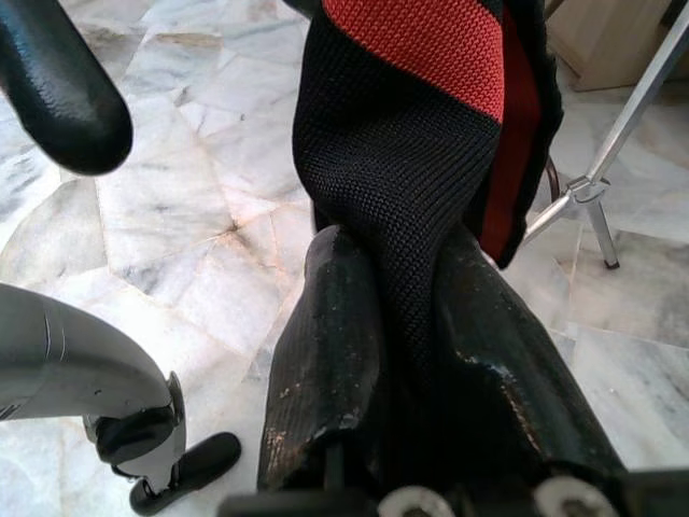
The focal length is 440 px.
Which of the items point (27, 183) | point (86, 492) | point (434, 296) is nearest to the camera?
point (434, 296)

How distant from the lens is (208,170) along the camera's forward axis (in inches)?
47.55

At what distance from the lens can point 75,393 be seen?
0.368 m

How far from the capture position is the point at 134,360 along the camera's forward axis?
42.5 centimetres

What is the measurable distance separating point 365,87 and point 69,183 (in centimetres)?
135.5

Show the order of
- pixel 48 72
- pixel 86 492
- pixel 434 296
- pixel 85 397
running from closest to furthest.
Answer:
pixel 434 296 < pixel 48 72 < pixel 85 397 < pixel 86 492

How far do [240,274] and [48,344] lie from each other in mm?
689

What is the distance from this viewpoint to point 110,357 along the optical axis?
0.389 m

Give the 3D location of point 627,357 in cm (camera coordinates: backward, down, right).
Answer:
(-90.9, 21.7, 59.6)

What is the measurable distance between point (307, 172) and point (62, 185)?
1350 mm

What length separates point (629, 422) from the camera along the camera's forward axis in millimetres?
838

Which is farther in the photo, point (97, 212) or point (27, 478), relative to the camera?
point (97, 212)

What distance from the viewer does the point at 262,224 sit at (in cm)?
110.3

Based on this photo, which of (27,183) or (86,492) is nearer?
(86,492)

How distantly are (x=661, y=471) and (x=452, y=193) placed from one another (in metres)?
0.049

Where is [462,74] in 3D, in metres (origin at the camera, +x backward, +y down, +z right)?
(-0.072, -0.030, 0.020)

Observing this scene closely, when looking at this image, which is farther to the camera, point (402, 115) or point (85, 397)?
point (85, 397)

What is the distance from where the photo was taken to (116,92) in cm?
9.9

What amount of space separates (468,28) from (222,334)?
36.71 inches

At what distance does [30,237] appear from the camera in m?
1.079

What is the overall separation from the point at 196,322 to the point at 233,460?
0.303 metres

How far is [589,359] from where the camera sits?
906 millimetres

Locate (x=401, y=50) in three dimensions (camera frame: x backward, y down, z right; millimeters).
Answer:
(-70, -33, 9)
